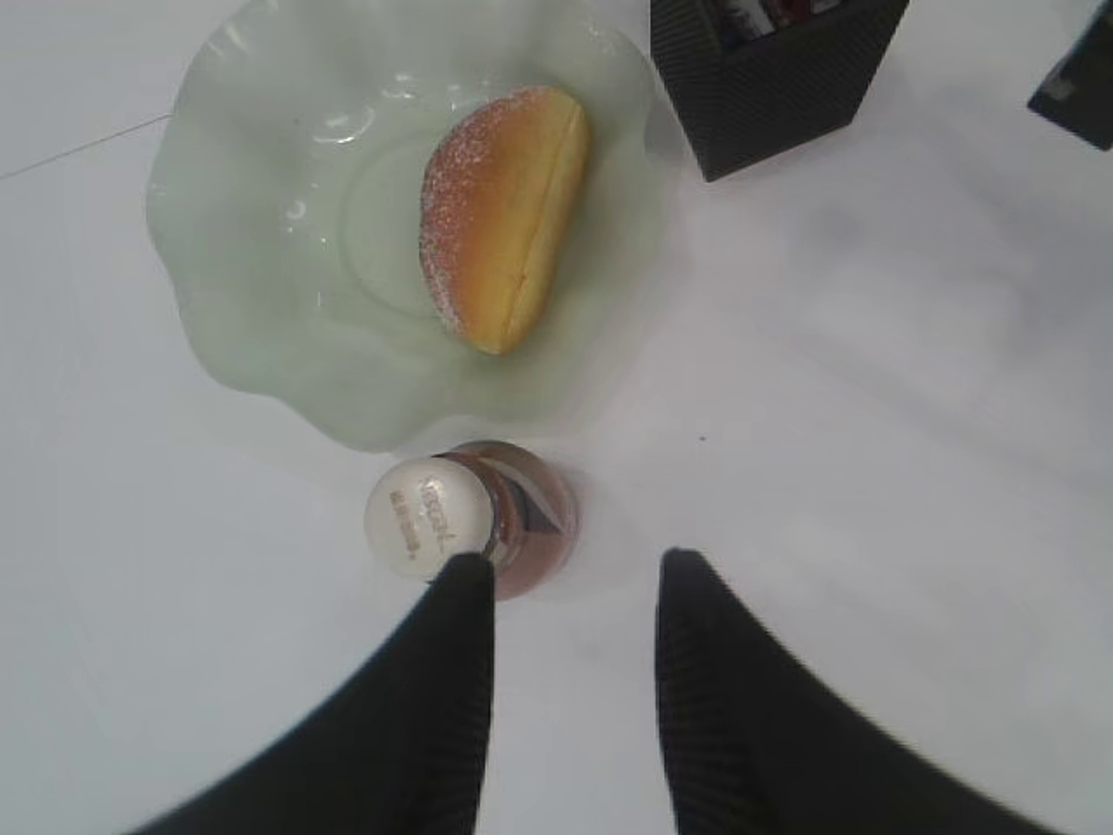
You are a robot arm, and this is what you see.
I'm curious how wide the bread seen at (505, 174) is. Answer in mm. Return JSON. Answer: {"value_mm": 59}
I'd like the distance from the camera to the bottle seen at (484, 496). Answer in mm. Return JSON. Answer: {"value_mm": 227}
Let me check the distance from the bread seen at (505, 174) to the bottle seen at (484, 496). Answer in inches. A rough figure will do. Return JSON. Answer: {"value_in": 6}
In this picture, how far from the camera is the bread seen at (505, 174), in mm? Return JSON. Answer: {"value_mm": 341}
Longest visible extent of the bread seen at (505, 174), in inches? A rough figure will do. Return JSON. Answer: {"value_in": 4}
